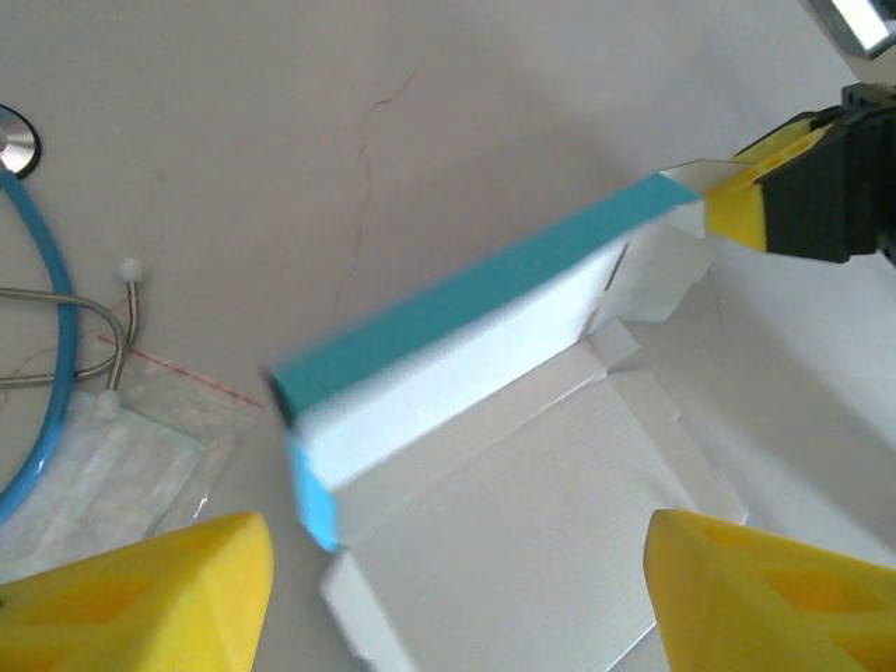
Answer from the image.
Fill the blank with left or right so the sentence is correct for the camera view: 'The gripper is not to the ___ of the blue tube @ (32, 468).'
Left
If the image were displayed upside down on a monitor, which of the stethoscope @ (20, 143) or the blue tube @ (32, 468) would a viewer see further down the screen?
The stethoscope
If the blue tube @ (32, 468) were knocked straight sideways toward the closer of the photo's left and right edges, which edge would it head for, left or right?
Left
